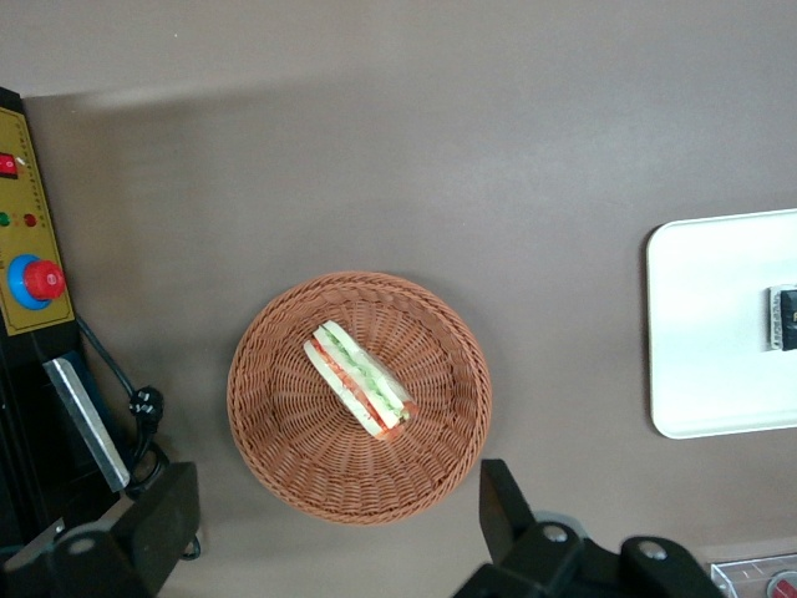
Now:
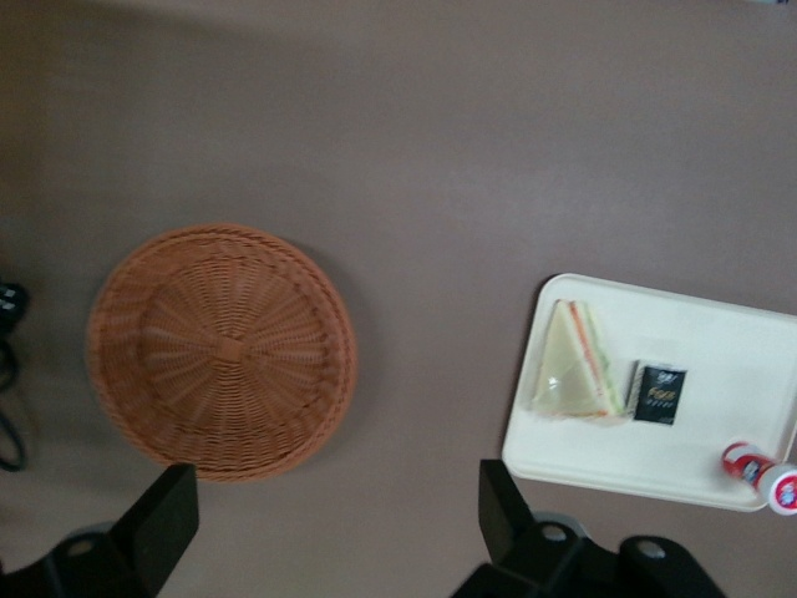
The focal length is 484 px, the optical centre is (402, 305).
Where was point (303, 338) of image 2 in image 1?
[425, 362]
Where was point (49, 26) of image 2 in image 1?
[117, 143]
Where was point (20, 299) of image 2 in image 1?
[155, 400]
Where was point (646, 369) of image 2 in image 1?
[782, 294]
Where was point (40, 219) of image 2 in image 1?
[153, 321]
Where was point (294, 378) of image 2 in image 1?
[427, 403]
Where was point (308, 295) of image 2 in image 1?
[419, 320]
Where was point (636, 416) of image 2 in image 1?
[785, 346]
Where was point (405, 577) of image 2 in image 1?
hidden
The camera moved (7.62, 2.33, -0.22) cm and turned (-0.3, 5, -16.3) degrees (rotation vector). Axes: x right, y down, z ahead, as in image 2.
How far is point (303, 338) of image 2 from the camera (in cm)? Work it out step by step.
Same point in image 1: (425, 362)
Lens distortion: small
Corrected for the turn = (425, 362) rotated by (0.3, -5, 16.3) degrees = (367, 358)
Parallax in x = 367 - 303 = 64 px
Pixels from centre = 367 - 402 = -35 px
Depth = (focal length * move right - pixels from centre * move ahead) / parallax = (484 * 7.62 - (-35) * (-0.22)) / 64 = (3688.08 - 7.7) / 64 = 3680.38 / 64 = 57.5 cm
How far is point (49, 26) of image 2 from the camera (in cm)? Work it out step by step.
Same point in image 1: (117, 143)
Lens distortion: small
Corrected for the turn = (117, 143) rotated by (0.3, -5, 16.3) degrees = (119, 48)
Parallax in x = 119 - 49 = 70 px
Pixels from centre = 119 - 402 = -283 px
Depth = (focal length * move right - pixels from centre * move ahead) / parallax = (484 * 7.62 - (-283) * (-0.22)) / 70 = (3688.08 - 62.26) / 70 = 3625.82 / 70 = 51.8 cm
